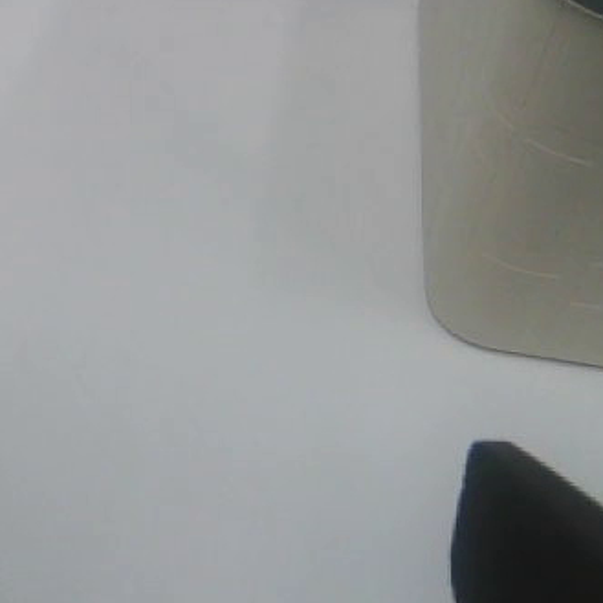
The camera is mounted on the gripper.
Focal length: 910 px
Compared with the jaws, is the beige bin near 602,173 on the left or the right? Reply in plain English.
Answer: The beige bin near 602,173? right.
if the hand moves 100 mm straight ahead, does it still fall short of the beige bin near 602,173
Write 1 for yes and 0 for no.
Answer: 1
